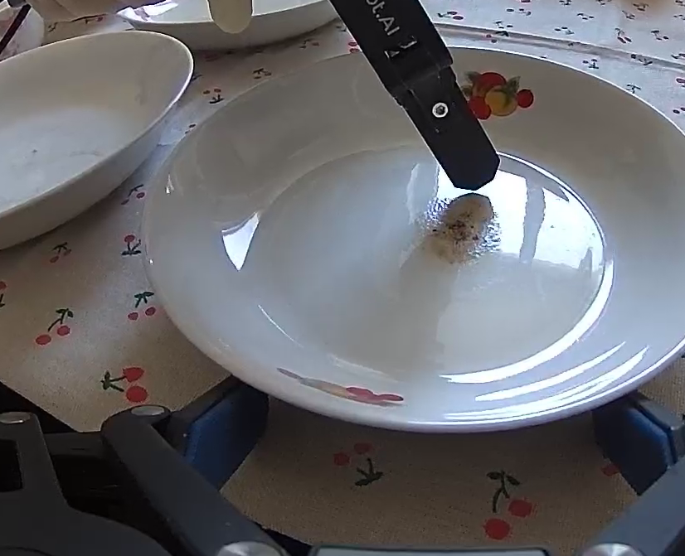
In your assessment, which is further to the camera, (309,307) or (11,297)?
(11,297)

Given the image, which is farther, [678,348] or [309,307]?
[309,307]

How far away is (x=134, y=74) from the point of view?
0.978 ft

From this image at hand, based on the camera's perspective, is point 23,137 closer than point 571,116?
No

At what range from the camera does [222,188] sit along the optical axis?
0.203m

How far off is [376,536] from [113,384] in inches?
3.61

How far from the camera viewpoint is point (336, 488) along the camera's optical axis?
0.489 ft

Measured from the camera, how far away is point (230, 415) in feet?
0.389

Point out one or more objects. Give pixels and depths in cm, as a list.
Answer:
- plate (329, 249): 18.2 cm

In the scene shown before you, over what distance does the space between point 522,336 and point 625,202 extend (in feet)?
0.247

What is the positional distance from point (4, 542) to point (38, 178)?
0.241 metres

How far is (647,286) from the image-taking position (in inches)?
5.92

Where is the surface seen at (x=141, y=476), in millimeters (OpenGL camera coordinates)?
(-27, -26, -76)

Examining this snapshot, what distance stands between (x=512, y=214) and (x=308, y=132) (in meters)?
0.075

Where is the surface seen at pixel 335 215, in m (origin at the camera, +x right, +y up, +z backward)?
(-0.002, 0.019, -0.193)

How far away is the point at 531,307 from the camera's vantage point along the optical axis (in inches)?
6.29

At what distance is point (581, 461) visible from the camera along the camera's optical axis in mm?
145

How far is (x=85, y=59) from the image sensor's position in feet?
1.029
